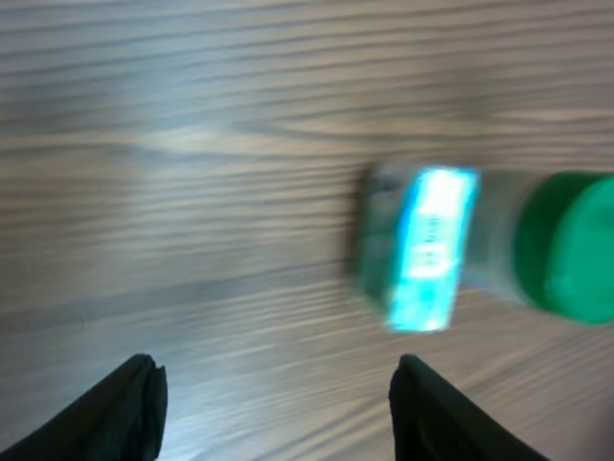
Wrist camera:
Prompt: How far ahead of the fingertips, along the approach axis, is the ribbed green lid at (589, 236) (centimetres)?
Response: 8.0

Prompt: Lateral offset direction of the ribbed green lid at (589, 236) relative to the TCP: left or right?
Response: right

